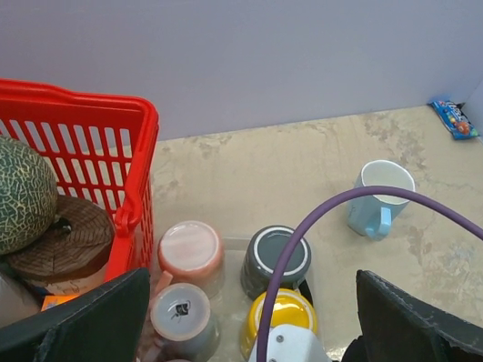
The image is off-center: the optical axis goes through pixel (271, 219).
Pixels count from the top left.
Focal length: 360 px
Prompt: Tell me the coordinates of the blue snack packet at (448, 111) in the camera's frame of reference, where the axes are x right, y down, z forward, in meters.
Response: [0.395, -0.240, 0.782]

